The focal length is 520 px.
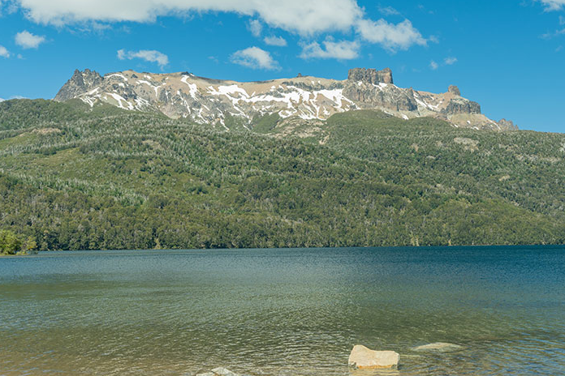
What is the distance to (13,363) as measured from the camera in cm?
3170

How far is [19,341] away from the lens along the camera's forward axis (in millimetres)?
39102

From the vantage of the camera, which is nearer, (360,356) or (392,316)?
(360,356)

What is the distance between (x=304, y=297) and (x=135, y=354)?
3673 centimetres

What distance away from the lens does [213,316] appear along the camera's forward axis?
5090 centimetres

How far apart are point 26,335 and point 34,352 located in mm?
8166

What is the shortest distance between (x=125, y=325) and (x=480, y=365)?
30158 millimetres

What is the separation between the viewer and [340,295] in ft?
232

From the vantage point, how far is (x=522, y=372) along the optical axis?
88.4ft

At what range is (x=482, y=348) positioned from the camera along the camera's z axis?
34.1 metres

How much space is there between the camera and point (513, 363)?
2927 cm

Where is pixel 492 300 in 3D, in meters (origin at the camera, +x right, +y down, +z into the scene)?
(26.12, 14.08, 62.89)

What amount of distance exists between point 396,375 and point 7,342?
28728mm

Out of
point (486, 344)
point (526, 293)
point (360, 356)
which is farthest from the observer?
point (526, 293)

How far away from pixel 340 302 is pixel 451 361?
32594 millimetres

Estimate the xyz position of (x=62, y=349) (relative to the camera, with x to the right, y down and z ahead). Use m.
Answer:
(-14.74, 11.00, 35.65)

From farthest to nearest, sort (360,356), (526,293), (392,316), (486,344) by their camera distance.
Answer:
1. (526,293)
2. (392,316)
3. (486,344)
4. (360,356)

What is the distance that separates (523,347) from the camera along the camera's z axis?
3411 cm

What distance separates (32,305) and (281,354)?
4095cm

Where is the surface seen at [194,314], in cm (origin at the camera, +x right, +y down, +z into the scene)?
(-873, 1281, 5221)

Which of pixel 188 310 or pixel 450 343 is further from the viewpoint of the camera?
pixel 188 310

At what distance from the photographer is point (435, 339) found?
3770 cm
